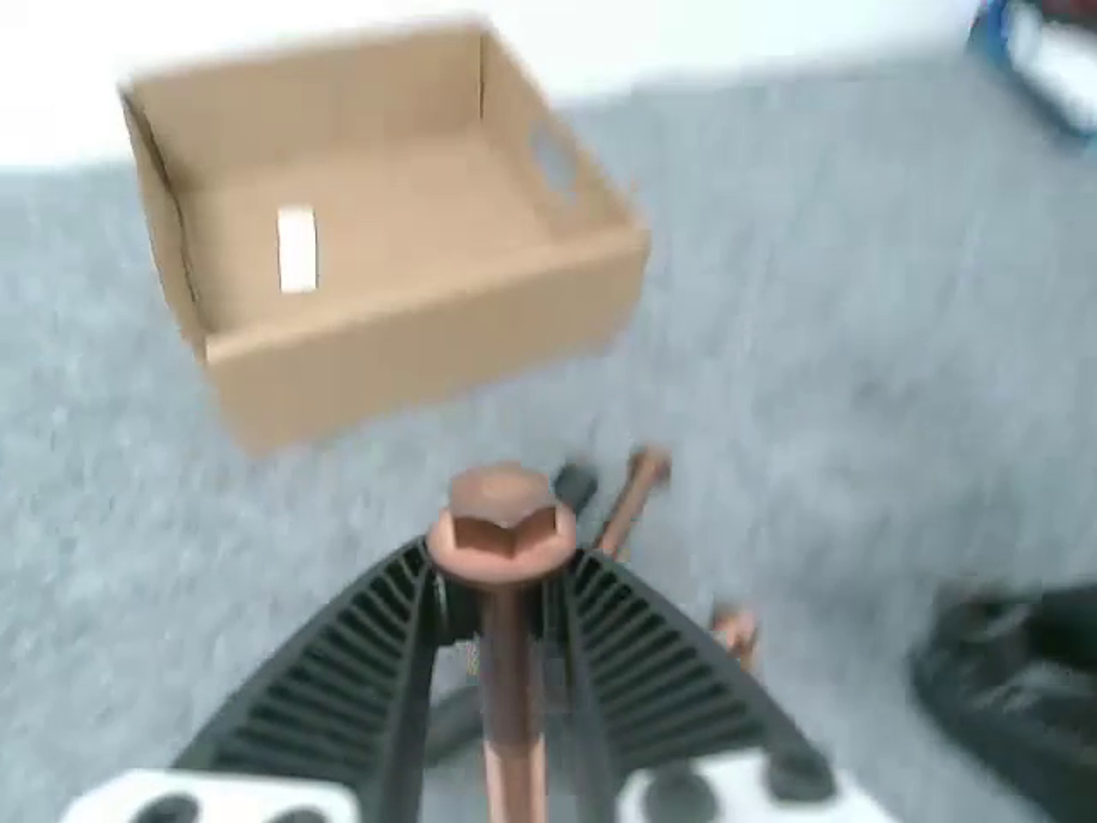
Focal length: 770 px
- How far into the scene is the cardboard box at (455, 249), counting from the camera in inches? Return JSON.
- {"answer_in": 16.2}
- Give your best guess for how wide the cardboard box at (455, 249) is. Give it in inches. Return JSON.
- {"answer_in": 7.8}
- what's the real distance the copper bolt at (648, 463) to the cardboard box at (455, 249)
Give it in inches. Return JSON.
- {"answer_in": 6.4}
- What depth does the camera see the copper bolt at (648, 463) at in inches? Return JSON.
- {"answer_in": 13.1}
